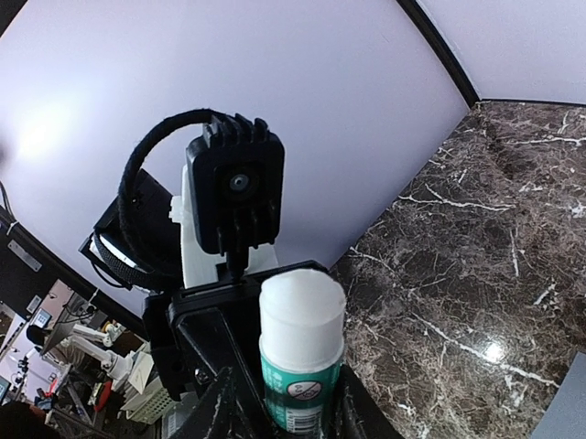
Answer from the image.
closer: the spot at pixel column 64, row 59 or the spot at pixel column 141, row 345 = the spot at pixel column 64, row 59
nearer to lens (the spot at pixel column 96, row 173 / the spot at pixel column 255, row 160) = the spot at pixel column 255, row 160
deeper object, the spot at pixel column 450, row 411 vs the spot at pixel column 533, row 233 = the spot at pixel column 533, row 233
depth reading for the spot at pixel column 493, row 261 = 15.7 inches
